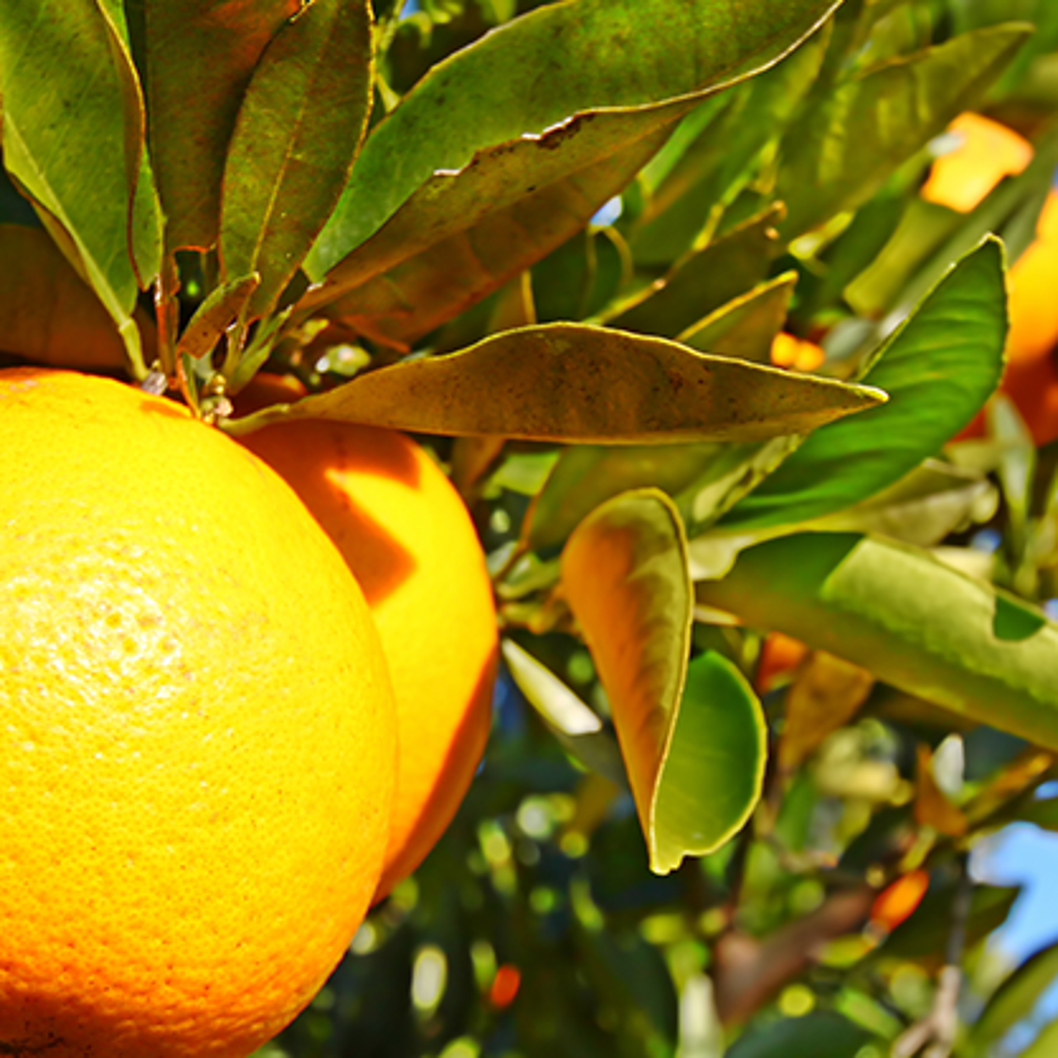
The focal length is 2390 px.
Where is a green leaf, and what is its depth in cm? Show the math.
Position in the image: (582, 389)
Edges: (232, 424), (879, 397)
Apparent size = √((879 - 232)² + (424 - 397)²) = 648 px
Real size ≈ 7.0 cm
Depth = focal length × real size / apparent size = 2390 × 7.0 / 648 = 25.8 cm
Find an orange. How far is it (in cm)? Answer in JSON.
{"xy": [29, 749], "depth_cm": 24.5}
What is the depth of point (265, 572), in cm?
25.7
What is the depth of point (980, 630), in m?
0.315
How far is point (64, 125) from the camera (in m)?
0.264
